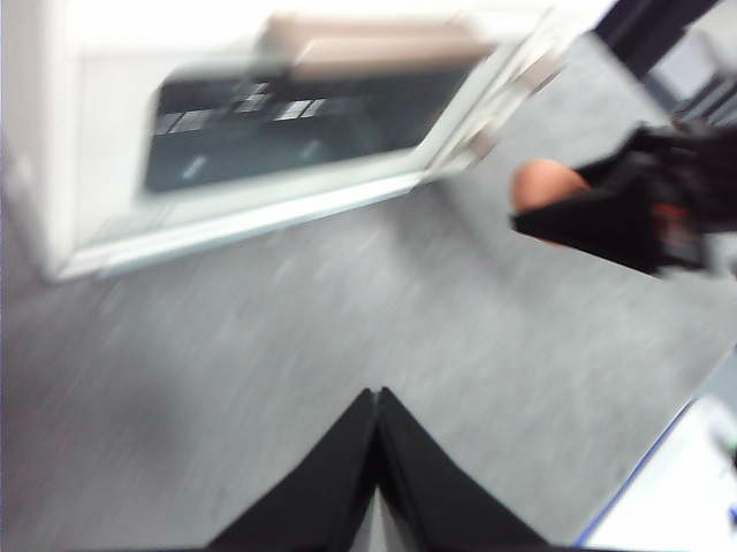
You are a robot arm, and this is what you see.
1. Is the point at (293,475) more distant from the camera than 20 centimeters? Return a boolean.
false
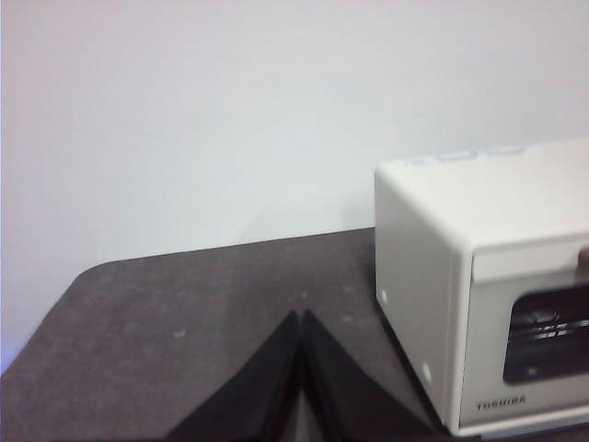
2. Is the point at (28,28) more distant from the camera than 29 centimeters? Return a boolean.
true
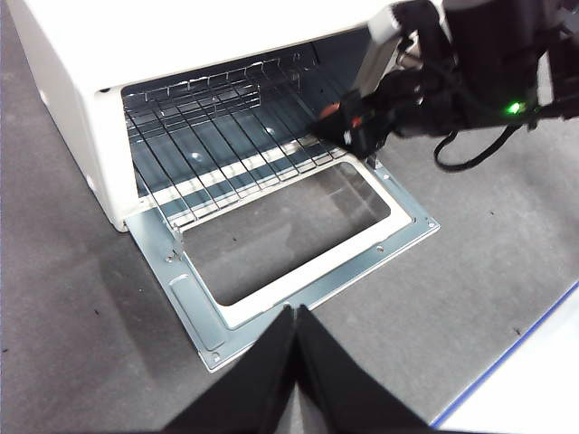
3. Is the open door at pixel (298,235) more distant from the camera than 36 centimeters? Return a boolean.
true
